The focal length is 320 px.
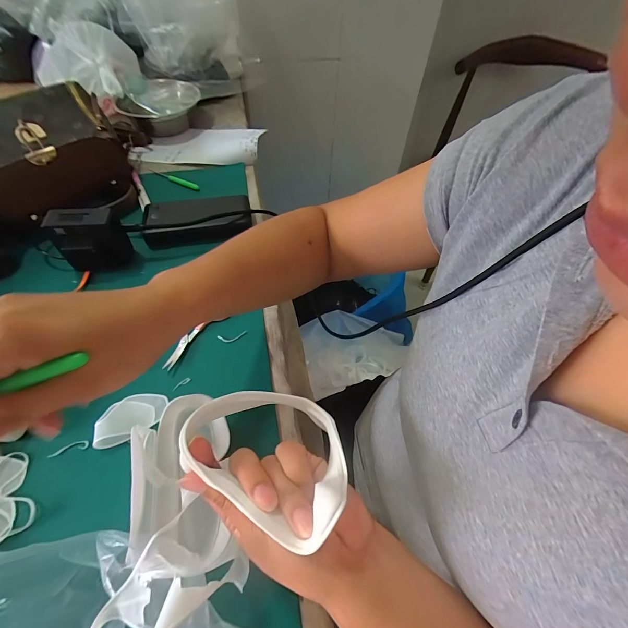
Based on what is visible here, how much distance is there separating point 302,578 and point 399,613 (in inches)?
2.44

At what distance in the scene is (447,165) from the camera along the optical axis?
0.841ft

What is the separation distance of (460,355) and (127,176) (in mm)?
569

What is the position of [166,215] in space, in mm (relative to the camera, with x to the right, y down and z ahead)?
(-216, -145, 465)

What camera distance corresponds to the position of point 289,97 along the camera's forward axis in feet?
2.75

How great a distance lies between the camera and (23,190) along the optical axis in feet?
1.43

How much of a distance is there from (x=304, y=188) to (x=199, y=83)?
62.7 cm

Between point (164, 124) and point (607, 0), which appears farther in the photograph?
point (607, 0)

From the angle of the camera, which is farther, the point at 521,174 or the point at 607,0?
the point at 607,0

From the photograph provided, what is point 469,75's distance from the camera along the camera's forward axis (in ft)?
3.83

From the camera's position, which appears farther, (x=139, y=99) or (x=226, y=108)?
(x=226, y=108)

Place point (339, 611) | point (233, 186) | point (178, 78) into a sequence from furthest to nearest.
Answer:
point (178, 78) → point (233, 186) → point (339, 611)

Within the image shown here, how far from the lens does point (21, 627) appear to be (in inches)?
8.80

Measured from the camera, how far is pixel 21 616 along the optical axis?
0.735ft

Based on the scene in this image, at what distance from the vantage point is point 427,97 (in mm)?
1123

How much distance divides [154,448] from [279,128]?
2.988 ft

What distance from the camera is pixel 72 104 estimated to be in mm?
499

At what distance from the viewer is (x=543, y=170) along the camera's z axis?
20.4 cm

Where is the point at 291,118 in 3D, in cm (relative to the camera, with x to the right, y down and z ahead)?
(-6.5, -56.2, 91.0)

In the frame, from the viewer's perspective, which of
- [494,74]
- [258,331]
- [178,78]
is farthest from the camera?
[494,74]

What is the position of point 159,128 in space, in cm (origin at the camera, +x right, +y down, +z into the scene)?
(-30.1, -36.1, 61.8)

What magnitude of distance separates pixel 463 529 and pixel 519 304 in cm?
14.8

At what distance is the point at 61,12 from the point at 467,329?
3.259 ft
